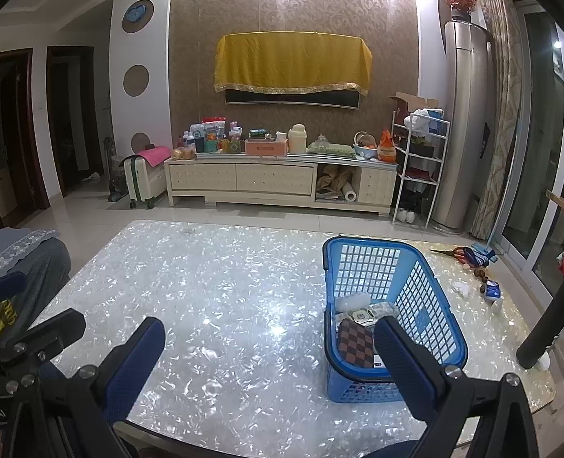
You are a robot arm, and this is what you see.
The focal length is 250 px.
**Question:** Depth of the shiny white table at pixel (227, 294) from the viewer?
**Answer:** 49.2 centimeters

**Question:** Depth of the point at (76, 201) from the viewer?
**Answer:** 222.5 centimeters

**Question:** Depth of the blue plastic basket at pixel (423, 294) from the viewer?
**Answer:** 35.6 centimeters

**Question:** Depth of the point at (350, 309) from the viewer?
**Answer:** 41.9 centimeters

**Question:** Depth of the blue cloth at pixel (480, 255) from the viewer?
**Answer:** 58.5 centimeters

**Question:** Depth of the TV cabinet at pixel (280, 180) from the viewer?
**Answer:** 178.6 centimeters

